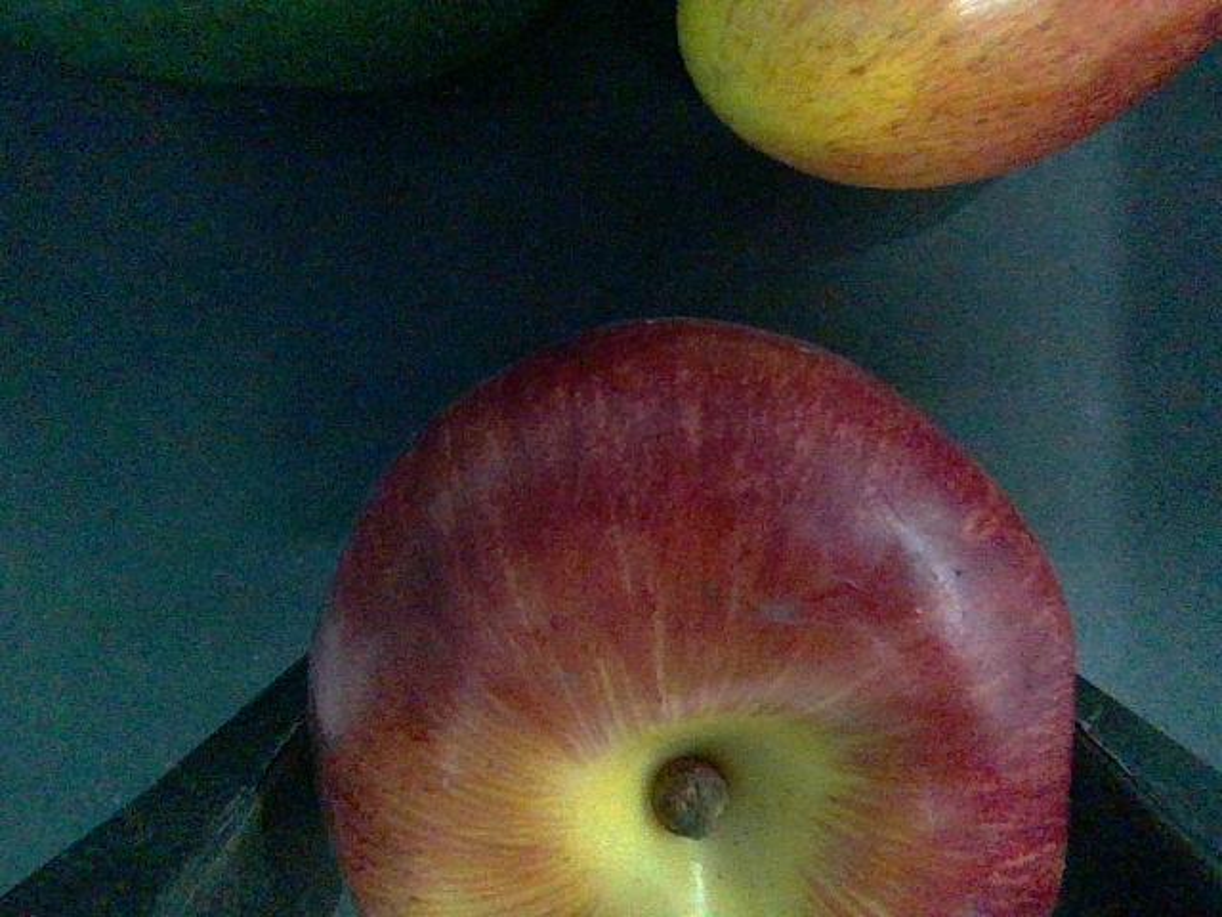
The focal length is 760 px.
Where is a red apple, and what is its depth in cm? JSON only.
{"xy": [697, 633], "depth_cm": 6.2}
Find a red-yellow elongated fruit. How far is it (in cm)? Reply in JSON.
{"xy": [917, 86], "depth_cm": 8.3}
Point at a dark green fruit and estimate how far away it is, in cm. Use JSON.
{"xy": [270, 29], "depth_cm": 9.0}
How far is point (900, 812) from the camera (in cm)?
6.4
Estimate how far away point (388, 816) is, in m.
0.07
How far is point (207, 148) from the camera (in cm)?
13.1
